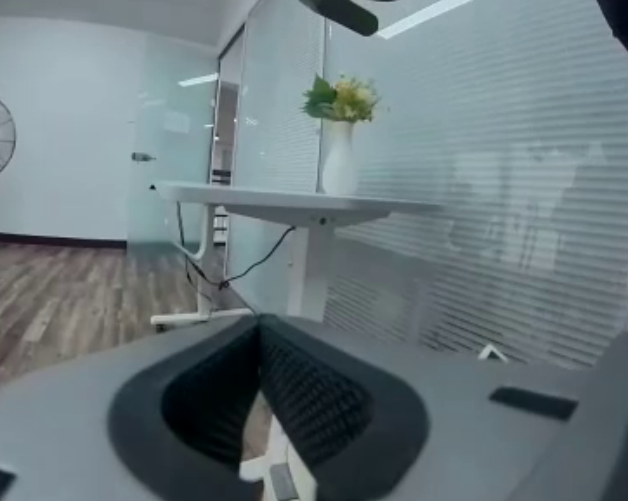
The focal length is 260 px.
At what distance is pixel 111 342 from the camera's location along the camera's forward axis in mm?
988

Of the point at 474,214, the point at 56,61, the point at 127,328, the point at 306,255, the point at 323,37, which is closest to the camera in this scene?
the point at 306,255

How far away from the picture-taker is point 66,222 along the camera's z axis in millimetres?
1861

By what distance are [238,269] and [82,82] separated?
2.408m

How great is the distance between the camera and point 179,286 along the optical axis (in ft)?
5.843

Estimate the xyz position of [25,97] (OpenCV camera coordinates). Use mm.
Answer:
(-2680, -1315, 1231)

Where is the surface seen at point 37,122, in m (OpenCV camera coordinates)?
(-2.575, -1.094, 1.394)

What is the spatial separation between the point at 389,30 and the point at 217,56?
2.395m

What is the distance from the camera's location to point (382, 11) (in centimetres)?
72.8

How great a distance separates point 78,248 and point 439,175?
2917 mm

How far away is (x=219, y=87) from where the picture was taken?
2.308 meters

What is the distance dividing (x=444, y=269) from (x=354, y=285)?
0.344m

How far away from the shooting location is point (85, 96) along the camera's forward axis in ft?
5.284

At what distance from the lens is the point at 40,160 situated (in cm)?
153.1

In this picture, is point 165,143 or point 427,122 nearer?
point 427,122

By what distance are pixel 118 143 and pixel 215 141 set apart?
102.6 cm

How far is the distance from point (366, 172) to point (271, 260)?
0.772 meters

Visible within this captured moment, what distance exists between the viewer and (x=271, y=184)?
55.18 inches

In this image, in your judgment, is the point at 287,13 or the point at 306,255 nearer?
the point at 306,255

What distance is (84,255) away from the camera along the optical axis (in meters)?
1.830

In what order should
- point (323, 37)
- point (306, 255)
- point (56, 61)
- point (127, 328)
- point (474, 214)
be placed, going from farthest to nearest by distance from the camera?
1. point (56, 61)
2. point (127, 328)
3. point (323, 37)
4. point (474, 214)
5. point (306, 255)

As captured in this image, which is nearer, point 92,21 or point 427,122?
point 427,122

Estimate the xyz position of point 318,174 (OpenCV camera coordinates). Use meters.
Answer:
(0.025, -0.322, 1.089)
